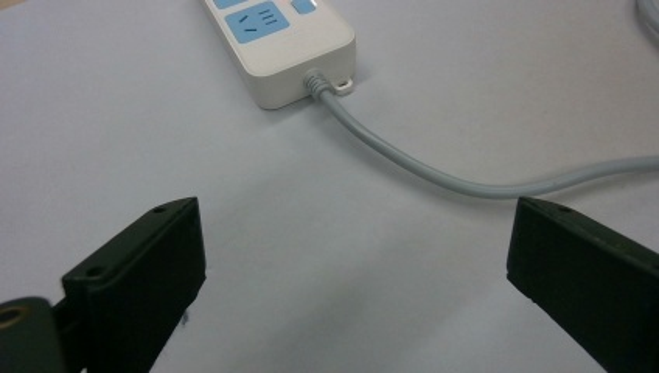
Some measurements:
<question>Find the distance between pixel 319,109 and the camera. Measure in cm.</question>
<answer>21.3cm</answer>
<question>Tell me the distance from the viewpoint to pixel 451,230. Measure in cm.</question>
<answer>16.8cm</answer>
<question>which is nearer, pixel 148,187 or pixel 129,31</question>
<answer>Pixel 148,187</answer>
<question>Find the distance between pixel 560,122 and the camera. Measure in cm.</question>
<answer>20.0cm</answer>
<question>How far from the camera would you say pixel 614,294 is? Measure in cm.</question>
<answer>6.5cm</answer>
